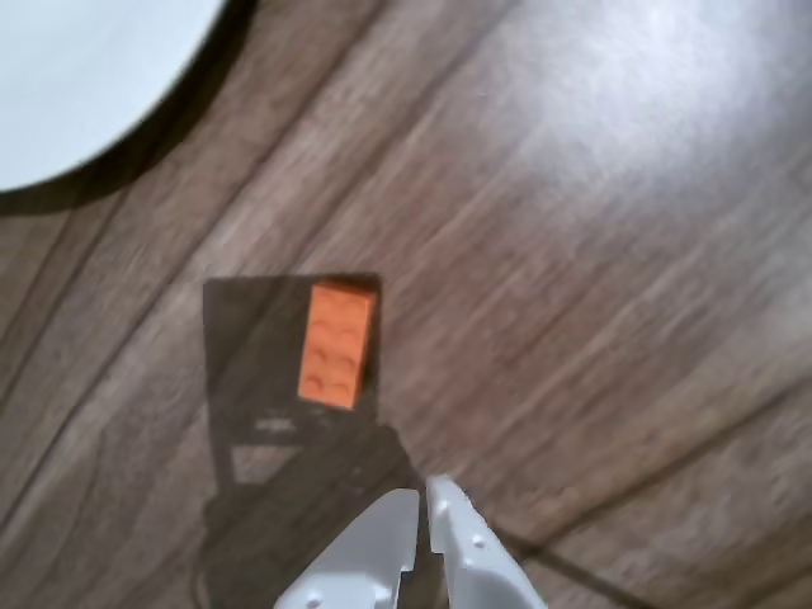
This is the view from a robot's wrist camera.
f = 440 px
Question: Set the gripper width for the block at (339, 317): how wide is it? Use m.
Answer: About 0.019 m

